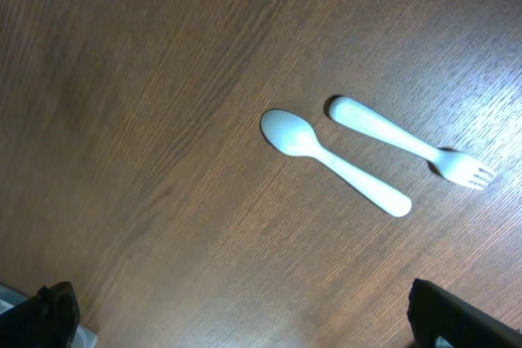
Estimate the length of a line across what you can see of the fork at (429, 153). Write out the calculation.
Real size: about 15.8 cm
Opposite edges: (329, 105), (489, 182)
Apparent size = sqrt((489 - 329)^2 + (182 - 105)^2) = 178 px
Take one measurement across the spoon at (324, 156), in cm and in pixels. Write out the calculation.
Real size: about 16.0 cm
Opposite edges: (263, 116), (407, 212)
Apparent size = sqrt((407 - 263)^2 + (212 - 116)^2) = 173 px
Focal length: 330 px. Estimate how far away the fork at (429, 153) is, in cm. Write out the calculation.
Depth = focal length * real size / apparent size = 330 * 15.8 / 178 = 29.3 cm
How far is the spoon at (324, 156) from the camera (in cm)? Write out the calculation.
Depth = focal length * real size / apparent size = 330 * 16.0 / 173 = 30.5 cm
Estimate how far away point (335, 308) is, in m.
0.35
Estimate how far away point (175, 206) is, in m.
0.33
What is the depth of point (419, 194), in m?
0.30
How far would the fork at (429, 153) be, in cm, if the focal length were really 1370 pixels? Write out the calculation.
Depth = focal length * real size / apparent size = 1370 * 15.8 / 178 = 121.6 cm
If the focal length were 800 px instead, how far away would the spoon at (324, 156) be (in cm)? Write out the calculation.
Depth = focal length * real size / apparent size = 800 * 16.0 / 173 = 74.0 cm
